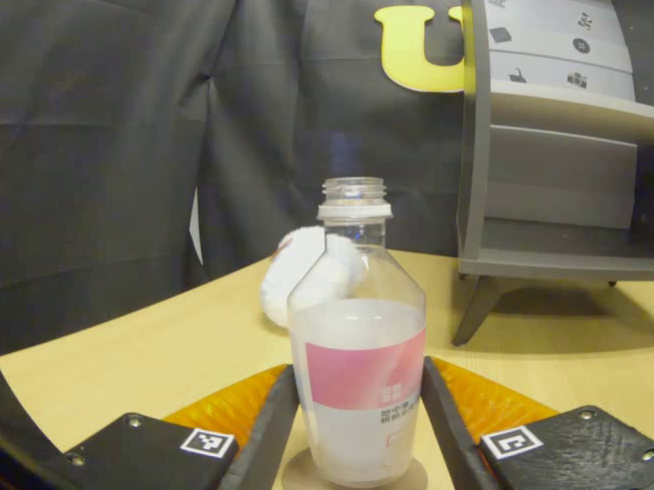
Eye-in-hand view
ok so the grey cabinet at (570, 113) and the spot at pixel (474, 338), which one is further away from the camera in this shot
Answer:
spot at pixel (474, 338)
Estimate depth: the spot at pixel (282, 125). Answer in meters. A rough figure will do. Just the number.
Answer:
0.26
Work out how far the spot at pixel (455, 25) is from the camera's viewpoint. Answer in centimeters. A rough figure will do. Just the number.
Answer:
19
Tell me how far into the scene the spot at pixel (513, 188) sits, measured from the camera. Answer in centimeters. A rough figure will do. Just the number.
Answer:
17
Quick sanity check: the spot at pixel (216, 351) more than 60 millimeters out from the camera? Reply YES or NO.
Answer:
YES
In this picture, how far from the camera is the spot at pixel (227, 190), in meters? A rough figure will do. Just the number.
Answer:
0.29
